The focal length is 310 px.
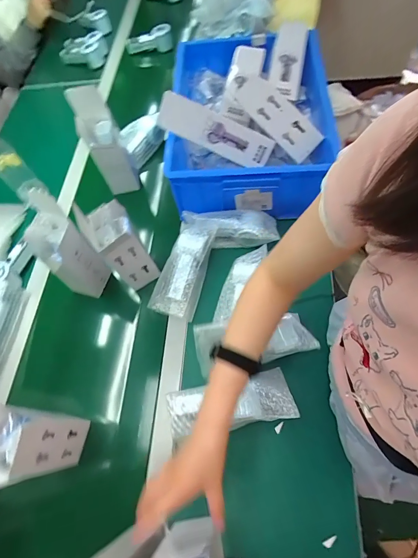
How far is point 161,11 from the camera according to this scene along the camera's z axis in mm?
1259

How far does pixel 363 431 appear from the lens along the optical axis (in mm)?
420

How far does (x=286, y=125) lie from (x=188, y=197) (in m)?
0.247

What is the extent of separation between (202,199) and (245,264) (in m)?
0.170

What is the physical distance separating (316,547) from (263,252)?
48.2 cm

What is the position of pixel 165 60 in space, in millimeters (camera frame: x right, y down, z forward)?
(-157, -791, 1131)

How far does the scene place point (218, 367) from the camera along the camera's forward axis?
0.398 metres

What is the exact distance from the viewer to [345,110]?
3.308 feet

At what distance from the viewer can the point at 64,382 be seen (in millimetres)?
1049

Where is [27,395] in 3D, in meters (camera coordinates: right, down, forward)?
(-0.555, 0.357, 0.956)

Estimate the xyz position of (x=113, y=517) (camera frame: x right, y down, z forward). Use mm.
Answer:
(-251, 627, 823)

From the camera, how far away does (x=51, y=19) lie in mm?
1070

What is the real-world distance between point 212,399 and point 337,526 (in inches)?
12.32

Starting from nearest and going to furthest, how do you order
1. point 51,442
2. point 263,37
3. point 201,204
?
point 51,442
point 201,204
point 263,37

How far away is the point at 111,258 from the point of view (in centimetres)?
57.7

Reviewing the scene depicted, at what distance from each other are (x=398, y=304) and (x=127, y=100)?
131.2 centimetres

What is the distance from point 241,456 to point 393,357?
1.258 feet

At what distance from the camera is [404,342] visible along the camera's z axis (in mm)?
241

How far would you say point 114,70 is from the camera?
114.2cm

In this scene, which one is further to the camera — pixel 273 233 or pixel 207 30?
pixel 207 30

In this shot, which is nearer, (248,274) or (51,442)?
(51,442)

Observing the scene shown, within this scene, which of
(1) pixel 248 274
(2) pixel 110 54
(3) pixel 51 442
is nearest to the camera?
(3) pixel 51 442

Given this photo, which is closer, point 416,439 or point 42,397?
point 416,439
